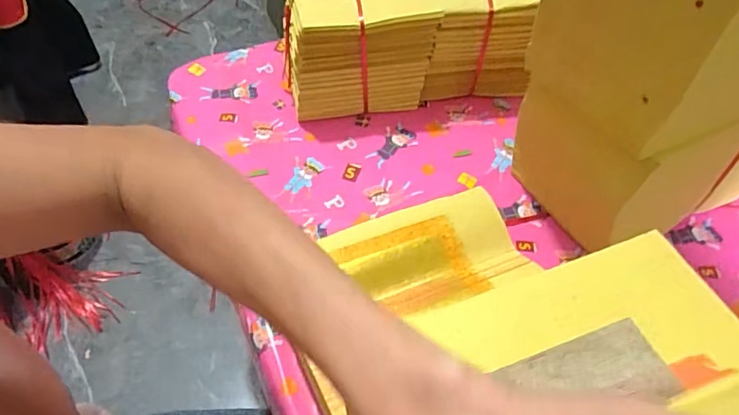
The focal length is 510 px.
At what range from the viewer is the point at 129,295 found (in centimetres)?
127.9

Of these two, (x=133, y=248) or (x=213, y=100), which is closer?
(x=213, y=100)

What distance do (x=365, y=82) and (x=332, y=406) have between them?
39.6 cm

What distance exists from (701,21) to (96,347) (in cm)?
130.2

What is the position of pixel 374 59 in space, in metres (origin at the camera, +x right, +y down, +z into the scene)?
(0.004, -0.174, 0.618)

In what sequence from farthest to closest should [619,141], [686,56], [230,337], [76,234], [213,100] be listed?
[230,337] > [213,100] > [619,141] > [686,56] > [76,234]

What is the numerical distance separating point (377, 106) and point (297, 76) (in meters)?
0.116

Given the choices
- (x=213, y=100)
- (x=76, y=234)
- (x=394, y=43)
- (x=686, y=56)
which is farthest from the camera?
(x=213, y=100)

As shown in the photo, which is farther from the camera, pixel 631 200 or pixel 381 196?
pixel 381 196

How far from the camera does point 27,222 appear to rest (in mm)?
240

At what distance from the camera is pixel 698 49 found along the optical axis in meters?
0.366

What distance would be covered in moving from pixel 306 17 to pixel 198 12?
1528 mm

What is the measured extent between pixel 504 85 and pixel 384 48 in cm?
19.5

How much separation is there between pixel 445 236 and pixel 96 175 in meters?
0.320

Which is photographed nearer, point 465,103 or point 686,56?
point 686,56

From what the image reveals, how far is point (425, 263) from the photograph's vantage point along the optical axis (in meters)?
0.483

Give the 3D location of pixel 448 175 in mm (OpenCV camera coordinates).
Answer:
(94, -37, 629)

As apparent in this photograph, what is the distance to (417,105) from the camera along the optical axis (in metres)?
0.686

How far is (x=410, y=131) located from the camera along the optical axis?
0.667m

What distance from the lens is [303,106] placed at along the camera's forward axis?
0.644 metres

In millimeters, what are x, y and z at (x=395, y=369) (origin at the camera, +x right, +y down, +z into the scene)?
(10, 66, 207)

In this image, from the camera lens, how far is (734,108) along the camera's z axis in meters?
0.436

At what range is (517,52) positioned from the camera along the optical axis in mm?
656
